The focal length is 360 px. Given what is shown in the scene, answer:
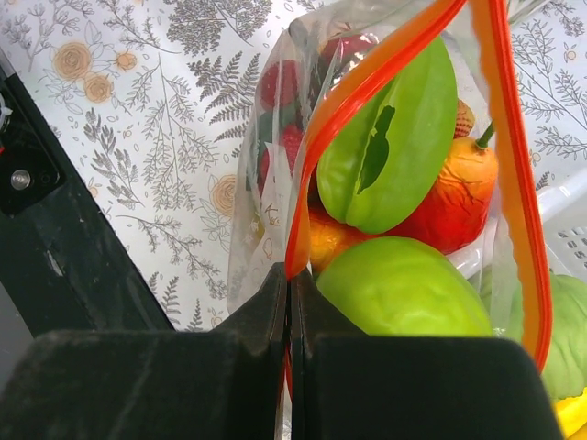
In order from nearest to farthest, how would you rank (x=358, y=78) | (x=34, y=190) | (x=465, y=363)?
(x=465, y=363), (x=358, y=78), (x=34, y=190)

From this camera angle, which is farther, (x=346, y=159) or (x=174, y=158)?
(x=174, y=158)

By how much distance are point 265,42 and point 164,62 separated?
101mm

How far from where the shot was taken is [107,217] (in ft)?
1.13

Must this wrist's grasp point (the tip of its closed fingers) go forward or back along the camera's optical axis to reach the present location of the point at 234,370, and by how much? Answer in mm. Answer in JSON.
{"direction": "back", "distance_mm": 113}

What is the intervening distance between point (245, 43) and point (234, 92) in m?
0.05

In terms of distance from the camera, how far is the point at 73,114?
35.5cm

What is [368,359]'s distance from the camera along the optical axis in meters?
0.03

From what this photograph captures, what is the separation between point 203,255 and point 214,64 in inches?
7.26

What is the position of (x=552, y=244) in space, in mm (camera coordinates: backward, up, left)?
(-302, -17, -219)

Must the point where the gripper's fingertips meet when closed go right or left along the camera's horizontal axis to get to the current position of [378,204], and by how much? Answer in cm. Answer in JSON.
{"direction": "right", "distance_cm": 3.9}

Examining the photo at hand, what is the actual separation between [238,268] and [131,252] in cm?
10.5

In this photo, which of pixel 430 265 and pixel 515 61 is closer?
pixel 430 265

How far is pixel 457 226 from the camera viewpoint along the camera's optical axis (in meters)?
0.18

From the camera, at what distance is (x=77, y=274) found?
344 mm

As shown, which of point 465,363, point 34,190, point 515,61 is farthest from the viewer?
point 34,190

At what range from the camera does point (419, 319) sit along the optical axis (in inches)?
5.08

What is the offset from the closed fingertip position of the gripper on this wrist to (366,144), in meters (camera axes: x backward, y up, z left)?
(-0.002, 0.053, -0.032)

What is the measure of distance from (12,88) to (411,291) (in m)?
0.43

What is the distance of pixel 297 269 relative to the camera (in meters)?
0.13

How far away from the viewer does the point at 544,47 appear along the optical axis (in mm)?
326

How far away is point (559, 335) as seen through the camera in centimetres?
21.2

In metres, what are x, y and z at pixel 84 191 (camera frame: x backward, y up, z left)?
(-0.351, 0.032, 0.205)

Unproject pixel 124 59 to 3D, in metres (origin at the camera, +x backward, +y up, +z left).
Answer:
(-0.355, 0.164, 0.169)

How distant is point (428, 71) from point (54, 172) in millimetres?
353

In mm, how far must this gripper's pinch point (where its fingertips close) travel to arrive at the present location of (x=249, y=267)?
185

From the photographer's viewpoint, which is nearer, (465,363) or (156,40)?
(465,363)
